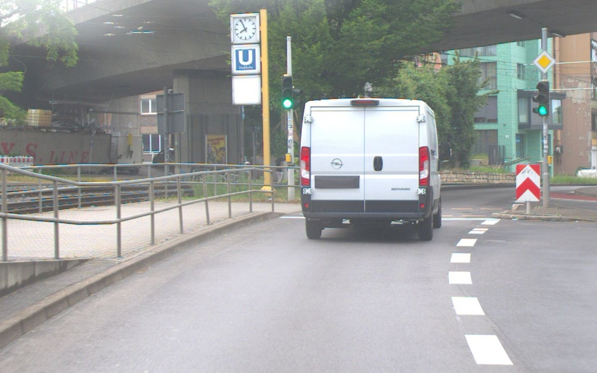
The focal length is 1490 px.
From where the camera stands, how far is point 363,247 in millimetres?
21892

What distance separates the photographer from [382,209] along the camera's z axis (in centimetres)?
2233

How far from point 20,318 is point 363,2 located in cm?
2980

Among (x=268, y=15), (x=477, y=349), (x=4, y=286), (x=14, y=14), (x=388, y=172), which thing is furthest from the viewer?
(x=14, y=14)

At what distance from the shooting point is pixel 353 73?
40838 millimetres

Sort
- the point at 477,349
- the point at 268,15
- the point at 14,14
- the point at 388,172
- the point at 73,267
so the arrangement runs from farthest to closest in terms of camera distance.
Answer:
the point at 14,14 → the point at 268,15 → the point at 388,172 → the point at 73,267 → the point at 477,349

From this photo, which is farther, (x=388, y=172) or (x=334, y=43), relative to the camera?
(x=334, y=43)

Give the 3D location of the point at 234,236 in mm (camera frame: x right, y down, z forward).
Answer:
(-1040, 800, 24194)

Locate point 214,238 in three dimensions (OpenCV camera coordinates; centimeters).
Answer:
(-129, 79, 2280)

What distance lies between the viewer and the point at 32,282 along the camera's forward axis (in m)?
13.9

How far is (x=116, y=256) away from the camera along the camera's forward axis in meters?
18.0

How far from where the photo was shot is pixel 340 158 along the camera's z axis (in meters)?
22.4

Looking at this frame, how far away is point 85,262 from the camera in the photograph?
647 inches

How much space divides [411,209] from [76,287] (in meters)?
8.73

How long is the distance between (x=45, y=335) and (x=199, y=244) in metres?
9.94

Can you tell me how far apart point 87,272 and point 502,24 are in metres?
43.7

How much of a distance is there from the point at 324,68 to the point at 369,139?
51.7 ft

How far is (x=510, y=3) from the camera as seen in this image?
53029 millimetres

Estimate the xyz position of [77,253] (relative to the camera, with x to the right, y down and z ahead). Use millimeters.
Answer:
(-2762, 823, 18524)

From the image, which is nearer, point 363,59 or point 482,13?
point 363,59

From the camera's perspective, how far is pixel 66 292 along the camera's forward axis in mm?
13799

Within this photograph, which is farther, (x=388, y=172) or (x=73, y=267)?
(x=388, y=172)

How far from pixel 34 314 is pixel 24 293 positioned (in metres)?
1.47
